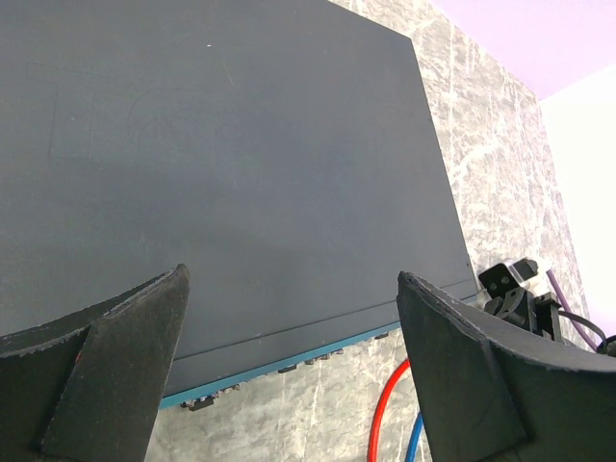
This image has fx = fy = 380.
[request] quick q: the surface at (393, 190) farther from cam than the surface at (450, 353)? Write 1 for yes and 0 for no.
[reply] 1
[request] The surface at (449, 44) is how far from the camera? Reply in plain English.
[reply] The depth is 58.0 centimetres.
[request] Give me the range from the camera to the surface at (192, 206). Reply in plain English.
[reply] It's 21.0 centimetres away.
[request] Checking: how far is the surface at (111, 346) from my camera right now? Reply in plain English.
[reply] 9.2 centimetres.
[request] Give me the depth of the surface at (521, 375). Reply in plain English.
[reply] 6.4 centimetres or so.
